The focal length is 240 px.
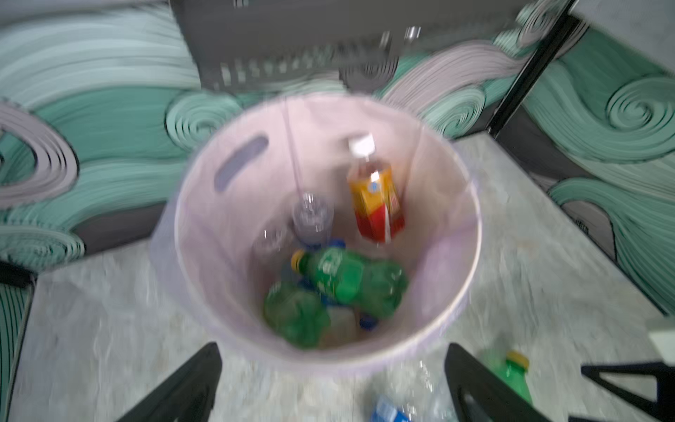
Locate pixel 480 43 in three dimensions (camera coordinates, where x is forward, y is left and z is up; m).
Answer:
(0.489, -0.306, 0.335)

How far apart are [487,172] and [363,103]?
502 mm

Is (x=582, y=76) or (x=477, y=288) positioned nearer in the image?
(x=477, y=288)

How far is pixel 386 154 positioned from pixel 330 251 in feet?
0.473

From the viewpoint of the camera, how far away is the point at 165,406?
0.062 meters

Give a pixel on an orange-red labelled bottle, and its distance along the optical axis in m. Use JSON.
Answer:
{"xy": [376, 200], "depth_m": 0.306}

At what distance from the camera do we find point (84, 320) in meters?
0.432

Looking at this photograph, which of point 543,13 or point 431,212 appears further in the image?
point 543,13

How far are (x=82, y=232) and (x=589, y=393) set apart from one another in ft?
3.136

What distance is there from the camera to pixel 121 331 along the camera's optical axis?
1.395 feet

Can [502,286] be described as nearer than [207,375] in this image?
No

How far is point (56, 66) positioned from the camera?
0.927 feet

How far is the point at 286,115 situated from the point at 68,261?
0.580m

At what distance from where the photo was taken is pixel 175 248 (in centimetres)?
18.0

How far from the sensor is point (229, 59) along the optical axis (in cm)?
20.3

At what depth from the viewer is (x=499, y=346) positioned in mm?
421

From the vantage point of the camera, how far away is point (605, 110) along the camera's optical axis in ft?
1.617

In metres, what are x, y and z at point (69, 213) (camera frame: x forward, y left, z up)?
(0.429, 0.477, 0.006)
